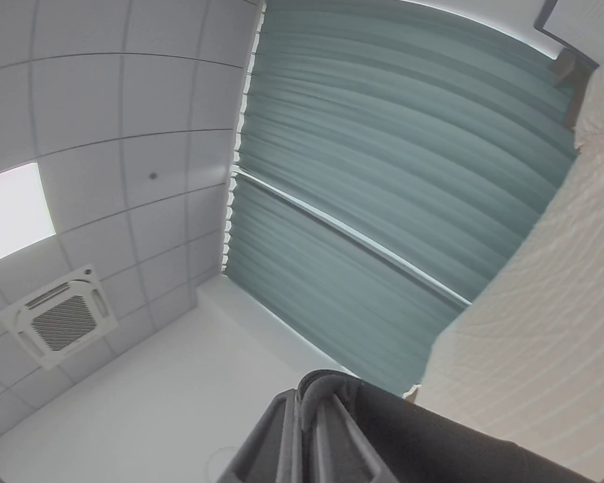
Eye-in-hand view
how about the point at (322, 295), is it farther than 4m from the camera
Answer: no
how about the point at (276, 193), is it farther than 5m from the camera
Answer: no
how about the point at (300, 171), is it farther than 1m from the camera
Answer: yes
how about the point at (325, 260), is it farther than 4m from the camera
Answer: no
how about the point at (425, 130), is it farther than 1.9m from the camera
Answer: no
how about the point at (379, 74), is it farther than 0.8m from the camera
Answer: yes
